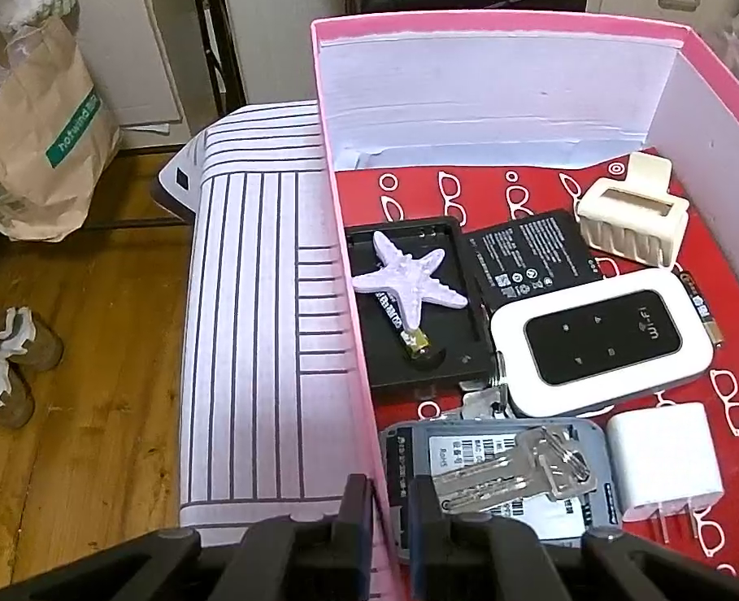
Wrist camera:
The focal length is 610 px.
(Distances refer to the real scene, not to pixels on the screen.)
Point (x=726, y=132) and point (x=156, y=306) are 1028 millimeters apart.
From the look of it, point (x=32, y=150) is 878 millimeters from the camera.
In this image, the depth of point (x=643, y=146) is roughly 344 millimeters.
